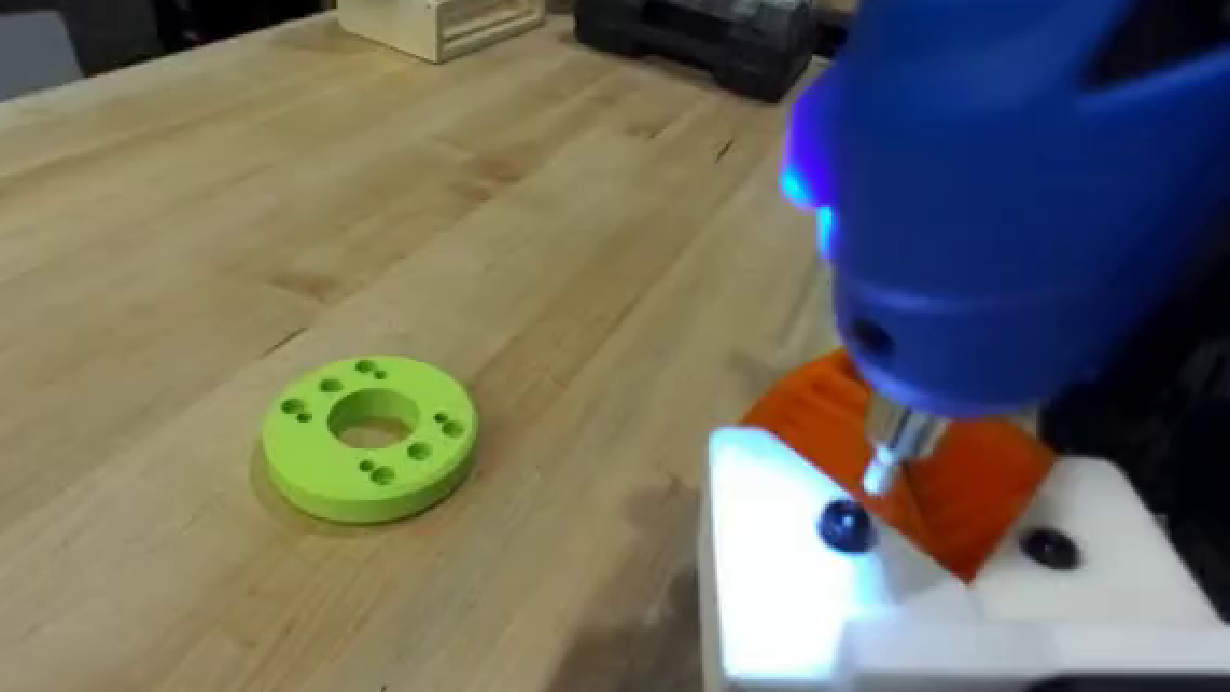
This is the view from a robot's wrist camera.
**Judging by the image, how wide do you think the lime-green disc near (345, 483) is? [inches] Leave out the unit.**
3.4

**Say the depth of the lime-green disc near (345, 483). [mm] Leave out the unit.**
315

